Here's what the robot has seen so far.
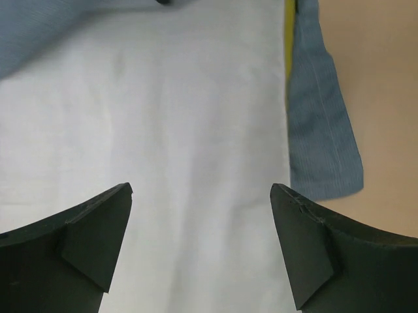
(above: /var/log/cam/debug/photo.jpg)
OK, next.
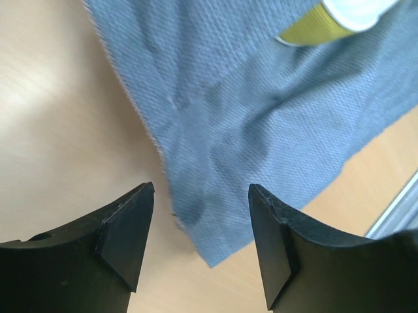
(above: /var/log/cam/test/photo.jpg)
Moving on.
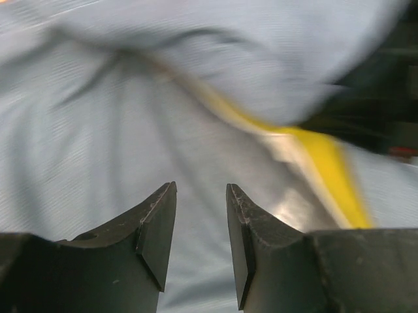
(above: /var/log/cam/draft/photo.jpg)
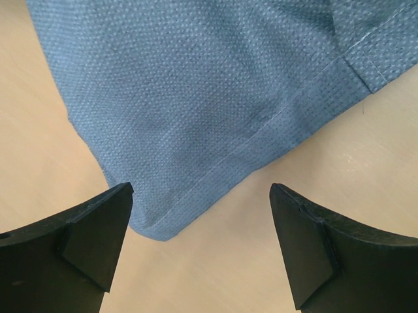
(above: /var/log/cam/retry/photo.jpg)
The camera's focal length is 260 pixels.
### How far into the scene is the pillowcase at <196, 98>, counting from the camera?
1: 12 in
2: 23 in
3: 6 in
3

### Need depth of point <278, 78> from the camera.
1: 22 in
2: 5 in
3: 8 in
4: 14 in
2

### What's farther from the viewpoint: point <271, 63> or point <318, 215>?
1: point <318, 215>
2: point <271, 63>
2

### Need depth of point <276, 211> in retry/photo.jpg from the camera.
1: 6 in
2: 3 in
1

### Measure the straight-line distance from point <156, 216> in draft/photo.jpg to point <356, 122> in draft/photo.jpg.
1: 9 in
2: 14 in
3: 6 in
3

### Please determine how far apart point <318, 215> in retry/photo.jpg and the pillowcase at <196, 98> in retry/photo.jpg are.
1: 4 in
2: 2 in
1

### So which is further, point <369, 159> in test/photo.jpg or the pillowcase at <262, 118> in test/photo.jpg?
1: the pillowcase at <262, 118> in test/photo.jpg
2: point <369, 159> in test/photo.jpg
2

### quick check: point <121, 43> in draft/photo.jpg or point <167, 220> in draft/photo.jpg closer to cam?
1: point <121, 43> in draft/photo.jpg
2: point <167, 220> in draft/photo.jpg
2

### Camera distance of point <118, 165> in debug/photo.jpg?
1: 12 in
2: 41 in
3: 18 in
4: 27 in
1

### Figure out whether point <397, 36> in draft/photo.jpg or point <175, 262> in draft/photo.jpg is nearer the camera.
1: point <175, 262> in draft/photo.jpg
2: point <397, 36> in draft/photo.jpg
2

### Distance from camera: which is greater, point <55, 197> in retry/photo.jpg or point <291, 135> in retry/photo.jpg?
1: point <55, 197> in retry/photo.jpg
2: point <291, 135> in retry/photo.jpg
1

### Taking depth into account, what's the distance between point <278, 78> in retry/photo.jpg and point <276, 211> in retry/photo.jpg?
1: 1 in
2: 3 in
2

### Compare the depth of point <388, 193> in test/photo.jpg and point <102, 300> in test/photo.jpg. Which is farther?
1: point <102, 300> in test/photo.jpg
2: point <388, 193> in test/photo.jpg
2

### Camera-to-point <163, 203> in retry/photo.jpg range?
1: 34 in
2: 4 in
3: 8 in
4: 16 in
3

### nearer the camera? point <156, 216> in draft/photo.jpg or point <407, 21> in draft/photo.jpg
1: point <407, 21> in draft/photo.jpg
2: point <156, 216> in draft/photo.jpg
2

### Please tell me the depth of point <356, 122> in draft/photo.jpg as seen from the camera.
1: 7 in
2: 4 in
1

